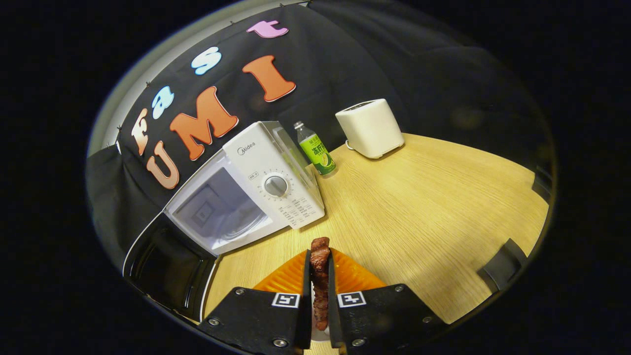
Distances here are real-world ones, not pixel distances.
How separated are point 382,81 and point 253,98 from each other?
64.3cm

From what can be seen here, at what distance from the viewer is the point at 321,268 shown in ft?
0.355

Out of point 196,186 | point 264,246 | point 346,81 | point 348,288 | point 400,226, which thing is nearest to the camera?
point 348,288

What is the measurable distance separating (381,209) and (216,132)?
764mm

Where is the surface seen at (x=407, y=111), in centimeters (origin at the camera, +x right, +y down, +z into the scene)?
(48.1, -42.0, 65.5)

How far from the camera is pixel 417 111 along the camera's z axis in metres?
0.599

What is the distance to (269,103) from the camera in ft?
1.981

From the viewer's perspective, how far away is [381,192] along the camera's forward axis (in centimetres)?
30.6

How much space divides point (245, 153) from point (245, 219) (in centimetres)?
27.8

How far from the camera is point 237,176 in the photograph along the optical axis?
28.4cm

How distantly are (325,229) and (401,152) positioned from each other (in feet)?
1.027

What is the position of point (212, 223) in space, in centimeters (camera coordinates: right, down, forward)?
(-38.2, 17.6, 46.4)

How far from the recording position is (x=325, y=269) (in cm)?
10.8

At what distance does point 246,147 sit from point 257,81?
0.571m

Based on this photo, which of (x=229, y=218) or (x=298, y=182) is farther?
(x=229, y=218)

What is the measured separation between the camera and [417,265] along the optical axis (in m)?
0.139

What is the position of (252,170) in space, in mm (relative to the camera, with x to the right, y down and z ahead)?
(-113, -22, 257)

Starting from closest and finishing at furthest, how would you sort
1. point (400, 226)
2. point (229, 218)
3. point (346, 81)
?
point (400, 226) → point (229, 218) → point (346, 81)

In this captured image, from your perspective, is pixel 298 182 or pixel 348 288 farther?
pixel 298 182

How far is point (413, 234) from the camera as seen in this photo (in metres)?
0.182

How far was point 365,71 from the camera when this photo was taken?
22.44 inches

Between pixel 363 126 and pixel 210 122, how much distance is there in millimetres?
688
